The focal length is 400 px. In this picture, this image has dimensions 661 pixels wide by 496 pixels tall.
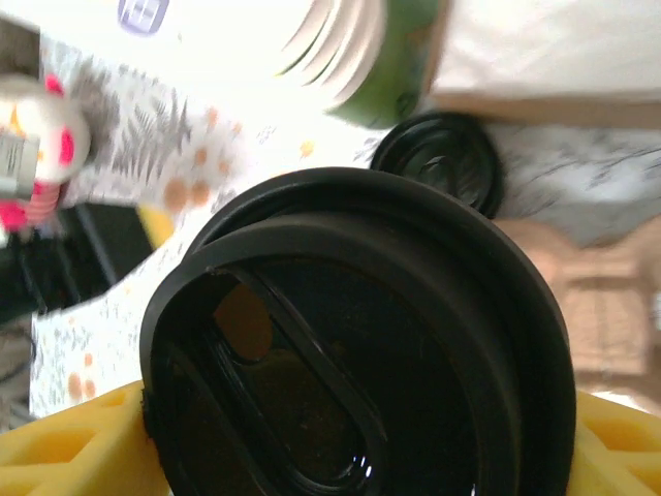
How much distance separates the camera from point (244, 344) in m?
0.08

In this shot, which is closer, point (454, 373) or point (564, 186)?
point (454, 373)

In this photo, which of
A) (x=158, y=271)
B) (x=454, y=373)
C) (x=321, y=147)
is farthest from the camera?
(x=158, y=271)

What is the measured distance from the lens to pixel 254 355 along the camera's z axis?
77mm

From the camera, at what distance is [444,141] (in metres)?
0.27

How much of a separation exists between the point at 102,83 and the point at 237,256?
1.948 feet

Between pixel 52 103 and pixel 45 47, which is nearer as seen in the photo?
pixel 52 103

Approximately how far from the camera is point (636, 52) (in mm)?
192

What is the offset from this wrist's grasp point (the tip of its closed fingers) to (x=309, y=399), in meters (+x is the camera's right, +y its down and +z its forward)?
(-0.006, -0.008, -0.019)

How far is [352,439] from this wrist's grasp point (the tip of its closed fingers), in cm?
2.2

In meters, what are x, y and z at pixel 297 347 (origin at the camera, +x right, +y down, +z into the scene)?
(-0.006, 0.017, 0.070)

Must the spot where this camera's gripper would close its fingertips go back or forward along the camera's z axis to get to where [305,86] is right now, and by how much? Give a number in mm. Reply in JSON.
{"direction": "forward", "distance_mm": 103}

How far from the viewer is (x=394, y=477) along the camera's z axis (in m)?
0.07

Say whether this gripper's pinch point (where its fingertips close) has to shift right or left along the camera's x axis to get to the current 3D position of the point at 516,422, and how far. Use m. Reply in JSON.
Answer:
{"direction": "right", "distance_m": 0.026}

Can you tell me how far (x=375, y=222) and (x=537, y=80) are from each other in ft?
0.65

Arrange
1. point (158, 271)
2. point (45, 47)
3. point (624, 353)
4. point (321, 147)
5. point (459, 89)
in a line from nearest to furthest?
1. point (624, 353)
2. point (459, 89)
3. point (321, 147)
4. point (158, 271)
5. point (45, 47)

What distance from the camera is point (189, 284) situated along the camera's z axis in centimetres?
7.2

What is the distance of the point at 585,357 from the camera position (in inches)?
8.03

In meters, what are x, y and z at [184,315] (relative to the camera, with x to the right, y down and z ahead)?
(-0.029, 0.013, 0.078)

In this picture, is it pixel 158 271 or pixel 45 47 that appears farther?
pixel 45 47

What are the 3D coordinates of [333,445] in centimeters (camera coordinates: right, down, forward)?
(0.0, 3.6, 7.3)

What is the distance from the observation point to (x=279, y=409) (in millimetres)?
77

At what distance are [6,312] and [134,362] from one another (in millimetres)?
244

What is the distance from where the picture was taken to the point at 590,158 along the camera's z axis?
0.784ft

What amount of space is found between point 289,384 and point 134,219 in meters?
0.24

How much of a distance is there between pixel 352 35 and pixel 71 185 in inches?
21.43

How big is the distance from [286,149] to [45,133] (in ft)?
1.06
